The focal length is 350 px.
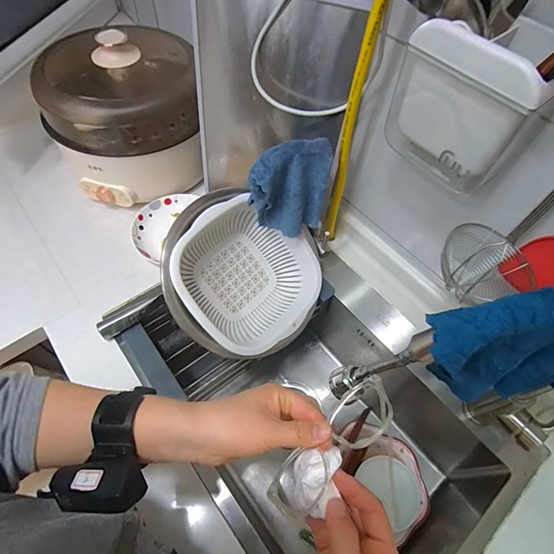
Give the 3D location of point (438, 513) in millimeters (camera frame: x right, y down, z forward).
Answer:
(290, 425, 631)

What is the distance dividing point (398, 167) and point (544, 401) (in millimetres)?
455

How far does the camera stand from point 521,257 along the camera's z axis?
1.528 feet

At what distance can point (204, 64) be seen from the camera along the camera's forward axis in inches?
22.40

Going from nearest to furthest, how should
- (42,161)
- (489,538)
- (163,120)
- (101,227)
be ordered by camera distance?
(489,538)
(163,120)
(101,227)
(42,161)

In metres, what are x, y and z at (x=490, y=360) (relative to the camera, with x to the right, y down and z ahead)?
(0.197, 0.077, 0.324)

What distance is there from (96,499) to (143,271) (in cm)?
47.9

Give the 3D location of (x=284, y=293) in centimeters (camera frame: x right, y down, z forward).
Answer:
(1.4, 3.3, 69.3)

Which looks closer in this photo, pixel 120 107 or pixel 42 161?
pixel 120 107

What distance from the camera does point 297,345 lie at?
81.0 centimetres

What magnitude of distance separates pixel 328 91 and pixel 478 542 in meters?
0.697

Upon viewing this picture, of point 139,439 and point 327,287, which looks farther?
point 327,287

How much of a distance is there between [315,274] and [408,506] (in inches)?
17.05

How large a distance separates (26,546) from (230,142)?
0.774m

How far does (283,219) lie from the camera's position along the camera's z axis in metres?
0.602

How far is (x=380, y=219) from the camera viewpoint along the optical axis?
710mm

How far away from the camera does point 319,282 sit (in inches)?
26.02

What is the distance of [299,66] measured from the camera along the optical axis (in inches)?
21.14

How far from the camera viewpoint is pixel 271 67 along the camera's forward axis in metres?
0.543

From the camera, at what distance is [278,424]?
0.293m

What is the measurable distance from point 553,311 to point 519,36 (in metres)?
0.291

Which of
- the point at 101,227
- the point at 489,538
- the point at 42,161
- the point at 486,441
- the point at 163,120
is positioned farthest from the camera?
the point at 42,161
